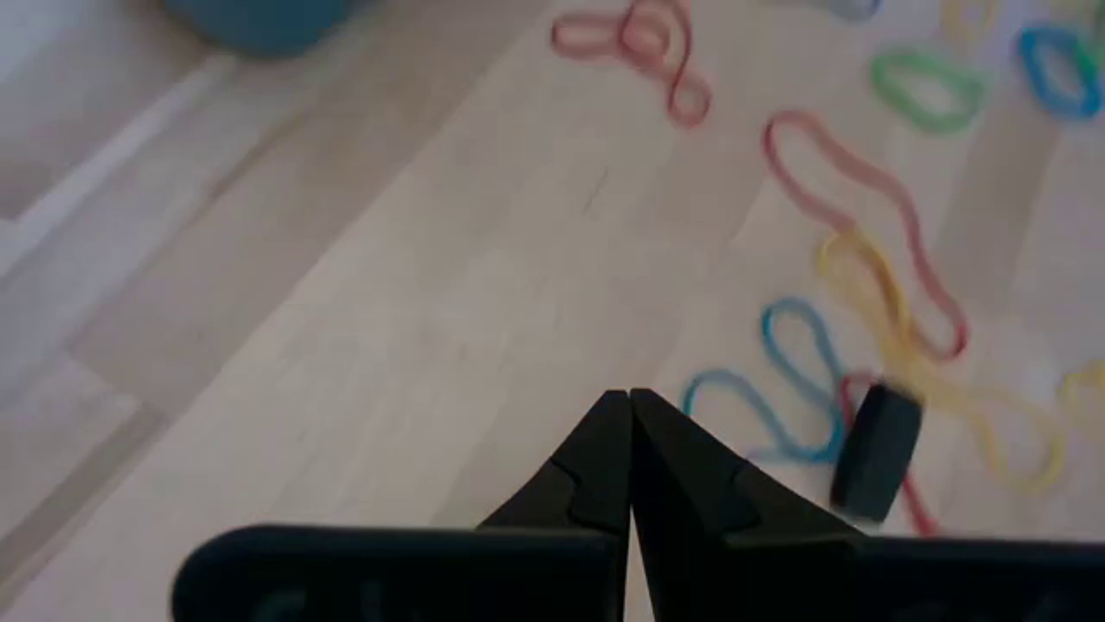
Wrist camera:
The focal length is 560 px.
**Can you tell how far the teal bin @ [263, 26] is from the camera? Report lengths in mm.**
about 218 mm

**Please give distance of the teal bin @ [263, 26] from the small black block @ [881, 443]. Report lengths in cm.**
about 30.1 cm

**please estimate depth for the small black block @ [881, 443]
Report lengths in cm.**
about 23.0 cm

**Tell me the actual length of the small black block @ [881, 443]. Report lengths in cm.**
about 5.4 cm

